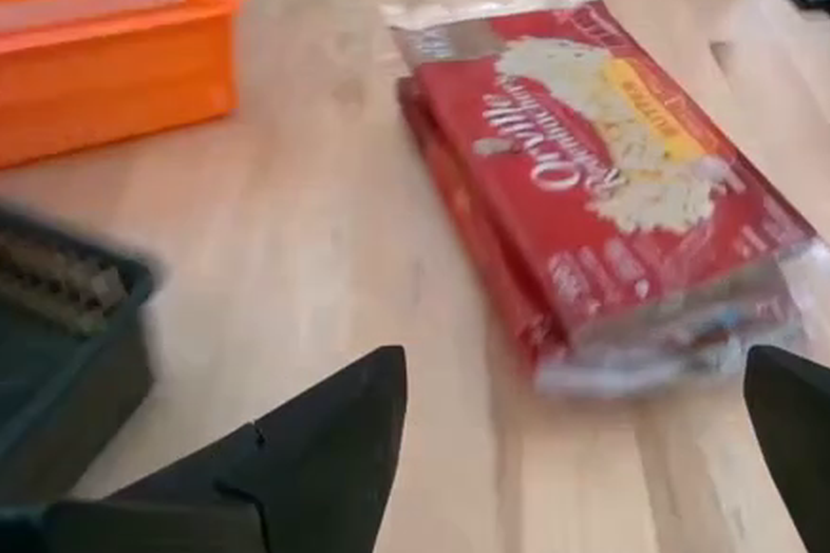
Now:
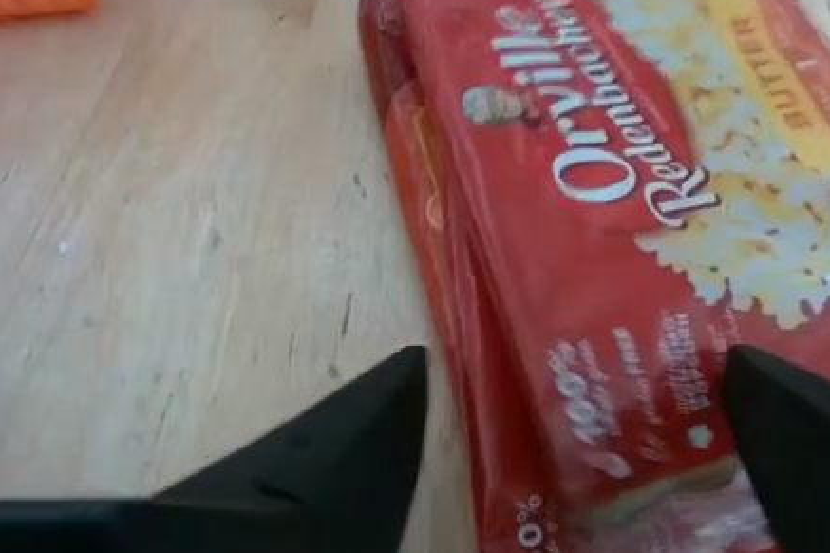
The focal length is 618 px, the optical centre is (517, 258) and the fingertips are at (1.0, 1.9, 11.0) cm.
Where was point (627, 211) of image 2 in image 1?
[578, 192]
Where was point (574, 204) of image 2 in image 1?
[547, 191]
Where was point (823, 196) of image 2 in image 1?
[687, 170]
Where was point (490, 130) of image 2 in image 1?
[492, 159]
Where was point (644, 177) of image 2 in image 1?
[584, 174]
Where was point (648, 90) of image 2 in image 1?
[580, 127]
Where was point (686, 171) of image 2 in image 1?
[608, 168]
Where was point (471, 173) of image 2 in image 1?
[485, 183]
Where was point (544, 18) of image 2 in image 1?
[511, 97]
